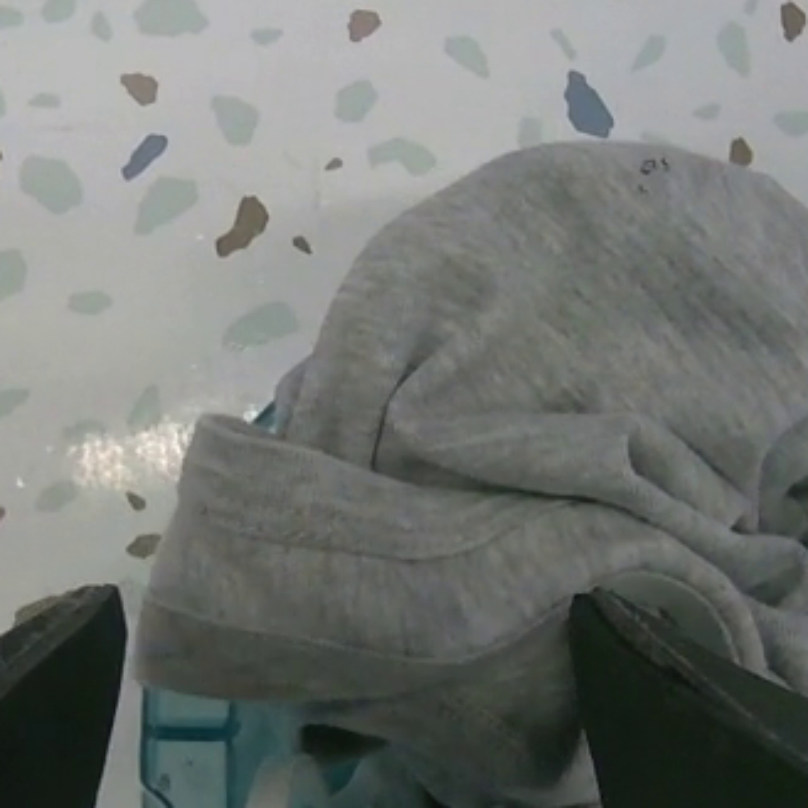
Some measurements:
Taken left-right from the claw, the teal bin at column 210, row 752 is located 25 millimeters to the left.
From the end effector fingertips to the grey cloth at column 604, row 365 it is 64 millimeters.
